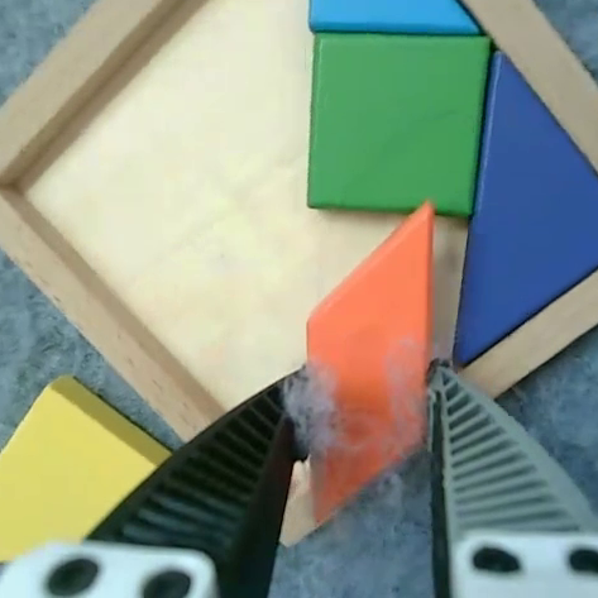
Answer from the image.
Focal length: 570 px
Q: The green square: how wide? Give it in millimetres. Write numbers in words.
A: thirty-three millimetres
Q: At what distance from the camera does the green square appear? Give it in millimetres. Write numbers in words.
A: one hundred thirteen millimetres
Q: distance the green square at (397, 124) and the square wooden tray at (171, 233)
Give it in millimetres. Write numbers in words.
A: fifty-six millimetres
